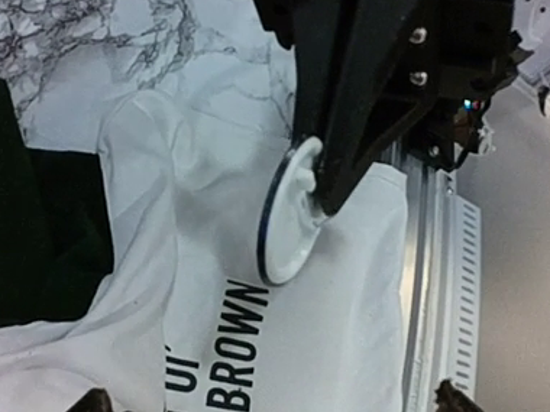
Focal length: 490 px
(1) How far off is the surface at (181, 378) from the surface at (112, 325)?
a) 0.050 m
b) 0.103 m
c) 0.213 m
Solution: b
(2) From this vantage point, how far off is the surface at (132, 3)?
a) 0.399 m
b) 0.088 m
c) 0.849 m
d) 0.187 m
Solution: a
(3) depth from camera for the surface at (181, 378)
a) 0.294 m
b) 0.180 m
c) 0.480 m
Solution: a
(4) i need the depth for the surface at (537, 411)
a) 0.441 m
b) 0.257 m
Solution: a
(5) Where along the depth axis is the surface at (269, 15), counting from the camera?
a) 0.103 m
b) 0.190 m
Solution: b
